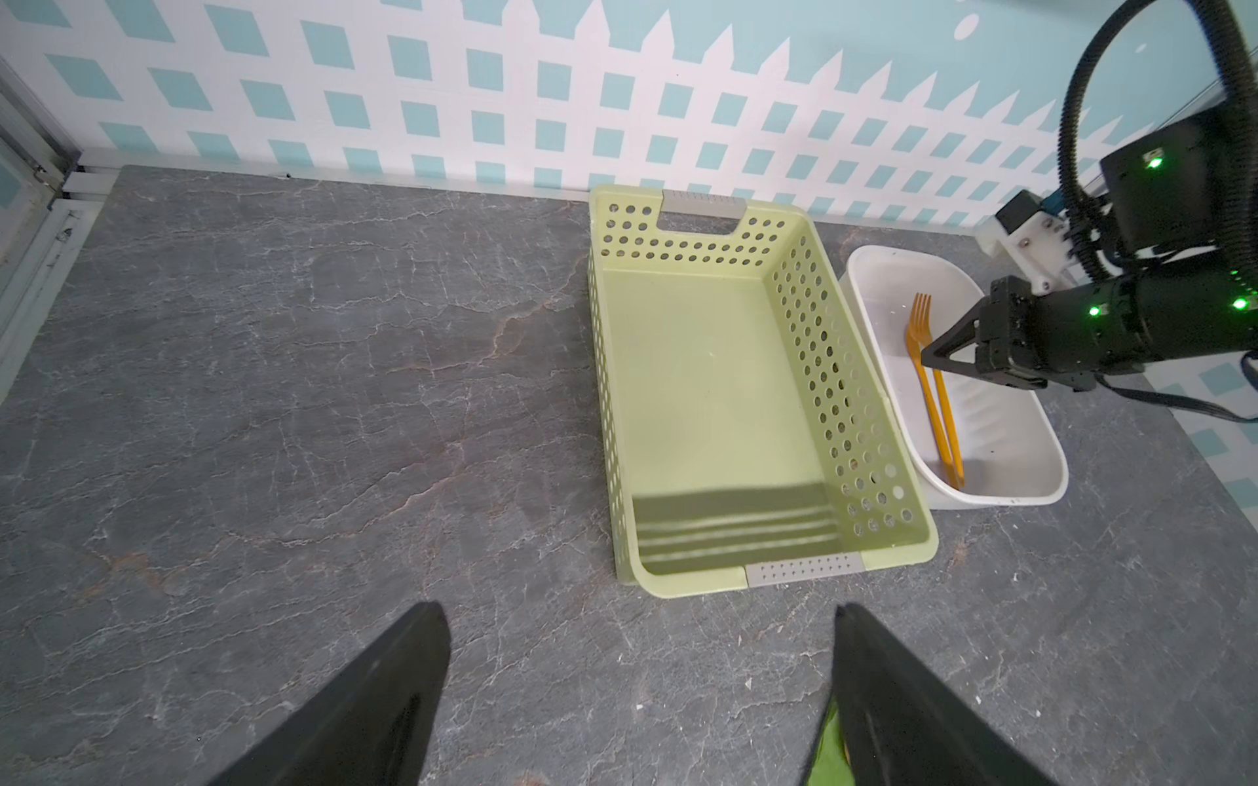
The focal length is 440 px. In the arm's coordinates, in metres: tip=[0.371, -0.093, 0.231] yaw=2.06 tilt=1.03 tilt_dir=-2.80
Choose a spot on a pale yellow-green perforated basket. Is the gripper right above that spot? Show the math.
Pale yellow-green perforated basket: pixel (803, 327)
Spot straight below the gripper: (551, 654)
Error right in the image ≈ 0.208 m
Error up in the image ≈ 0.244 m
Image right, in the arm's axes = (cos(yaw), sin(yaw)) = (cos(2.06), sin(2.06)) = (-0.470, 0.883)
Image up, in the arm's axes = (-sin(yaw), cos(yaw)) = (-0.883, -0.470)
Move = error right × image right + error up × image up = 0.208 × (-0.470, 0.883) + 0.244 × (-0.883, -0.470) = (-0.313, 0.069) m
Goal = tip + move = (0.371, -0.093) + (-0.313, 0.069) = (0.058, -0.024) m
Length of the move = √((-0.313)² + 0.069²) = 0.321 m
Lined up (within 0.02 m)? 0.321 ≥ 0.02, so no
